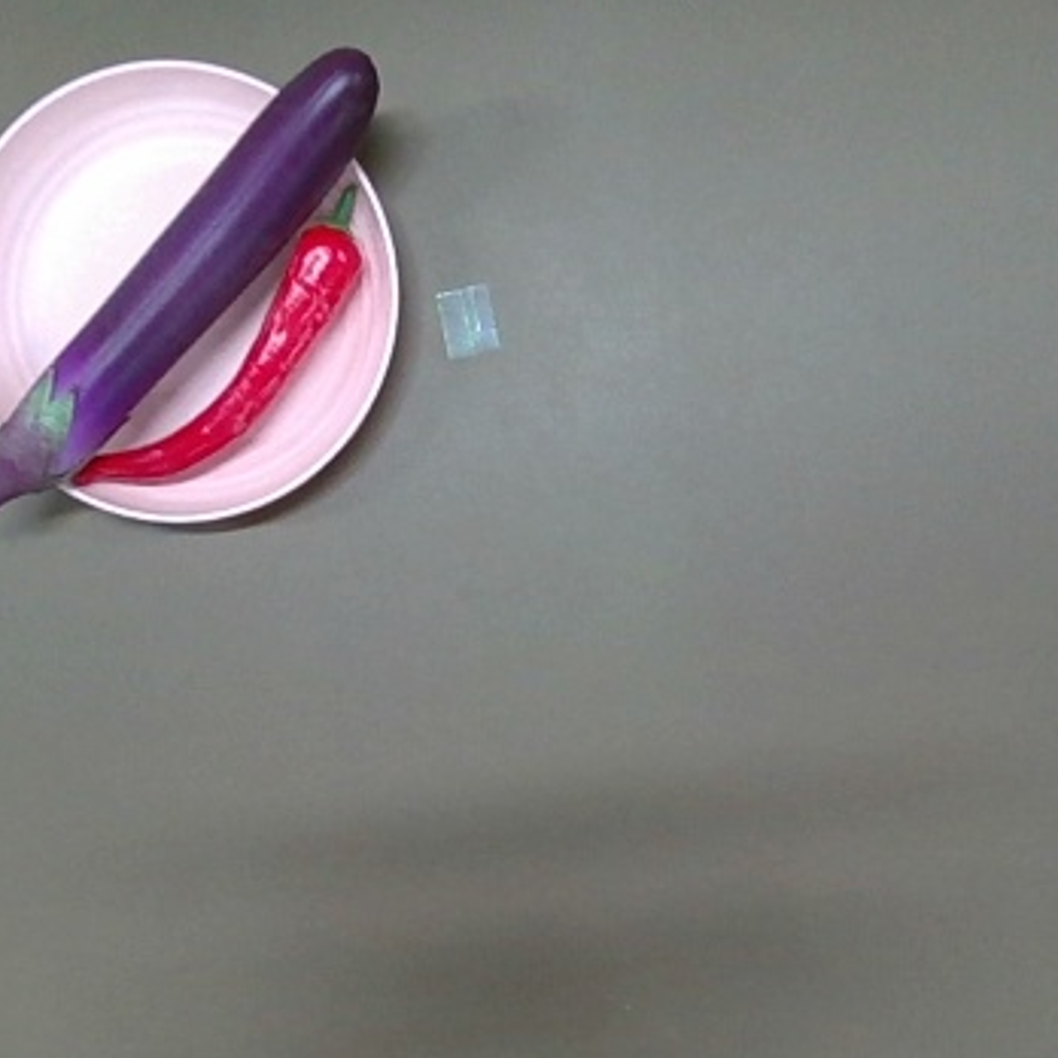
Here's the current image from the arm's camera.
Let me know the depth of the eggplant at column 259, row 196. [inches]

approximately 19.0 in

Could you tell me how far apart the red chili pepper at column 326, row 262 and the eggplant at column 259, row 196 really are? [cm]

approximately 4.0 cm

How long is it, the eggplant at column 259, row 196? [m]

approximately 0.241 m

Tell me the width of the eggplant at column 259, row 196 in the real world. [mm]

approximately 37 mm

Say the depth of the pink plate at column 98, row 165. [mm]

approximately 524 mm

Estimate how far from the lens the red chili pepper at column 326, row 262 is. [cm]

approximately 51.1 cm

